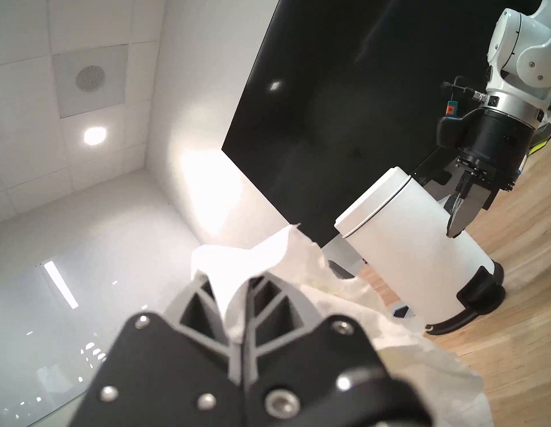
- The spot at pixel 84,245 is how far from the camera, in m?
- About 2.491 m.
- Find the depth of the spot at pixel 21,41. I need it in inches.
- About 50.1 in.
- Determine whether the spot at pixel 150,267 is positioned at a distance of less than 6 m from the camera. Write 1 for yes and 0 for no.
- 1
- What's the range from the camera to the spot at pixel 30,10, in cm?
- About 117.1 cm.
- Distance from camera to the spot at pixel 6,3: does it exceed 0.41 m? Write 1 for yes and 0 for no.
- 1
